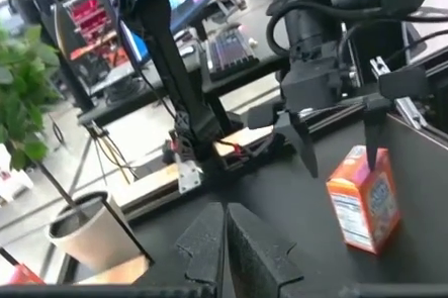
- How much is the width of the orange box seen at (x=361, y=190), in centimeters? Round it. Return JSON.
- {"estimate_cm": 8}
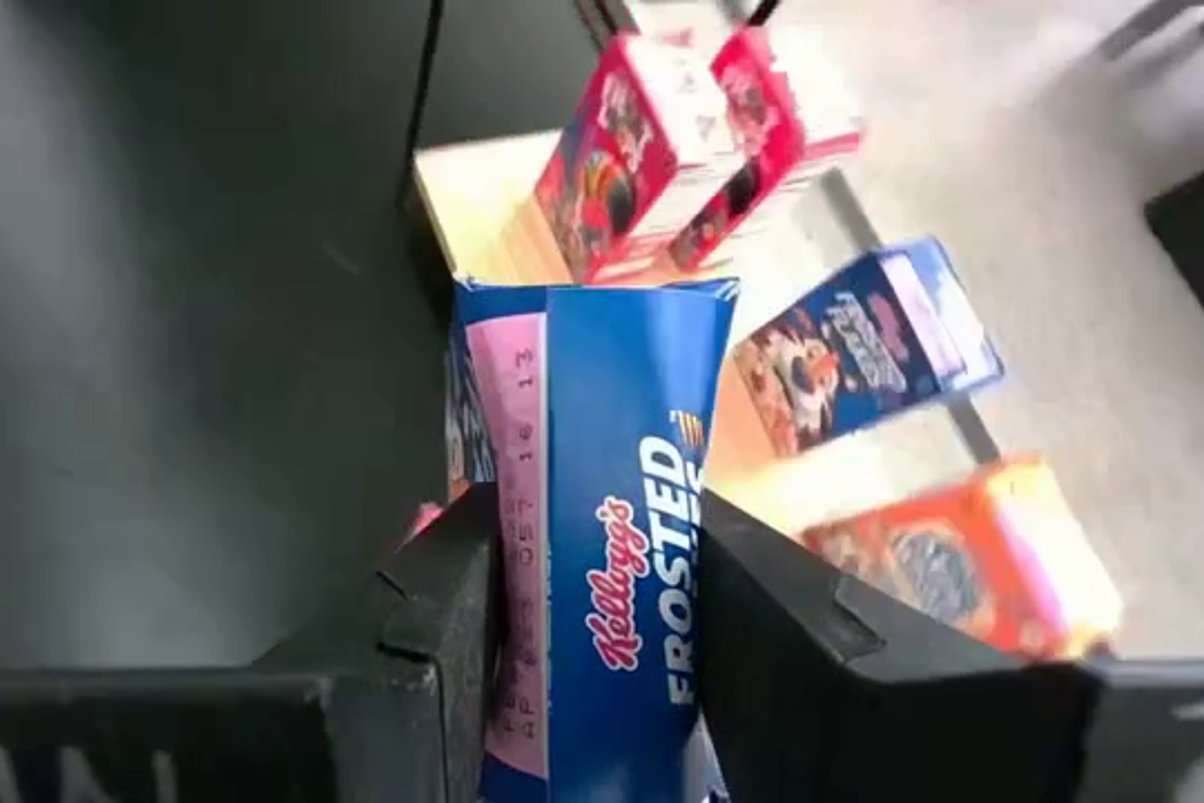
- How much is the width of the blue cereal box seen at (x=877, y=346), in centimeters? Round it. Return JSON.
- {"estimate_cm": 7}
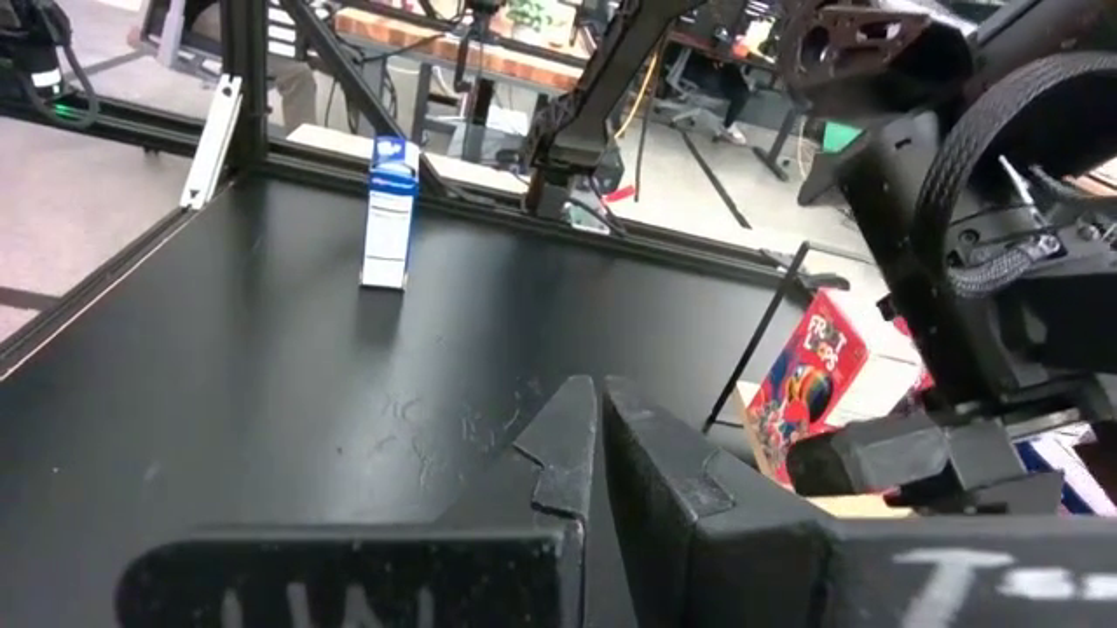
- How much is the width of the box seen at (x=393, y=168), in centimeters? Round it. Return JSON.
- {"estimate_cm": 4}
